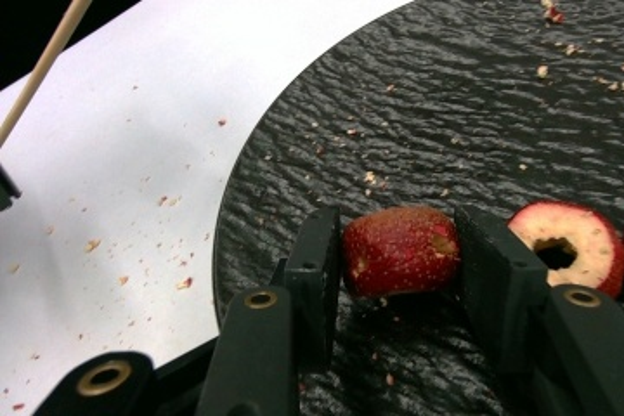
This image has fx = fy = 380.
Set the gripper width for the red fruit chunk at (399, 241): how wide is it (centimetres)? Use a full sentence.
Side to side, the width of the red fruit chunk at (399, 241) is about 2.8 centimetres.
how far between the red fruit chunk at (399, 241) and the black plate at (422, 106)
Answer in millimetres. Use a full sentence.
A string stretched from the red fruit chunk at (399, 241) to the black plate at (422, 106) would measure 84 millimetres.
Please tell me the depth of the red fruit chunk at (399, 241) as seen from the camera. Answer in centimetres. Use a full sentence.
From where the picture was taken, the red fruit chunk at (399, 241) is about 8.9 centimetres away.
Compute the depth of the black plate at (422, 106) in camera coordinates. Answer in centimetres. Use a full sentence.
From the viewpoint of this photo, the black plate at (422, 106) is 15.5 centimetres away.
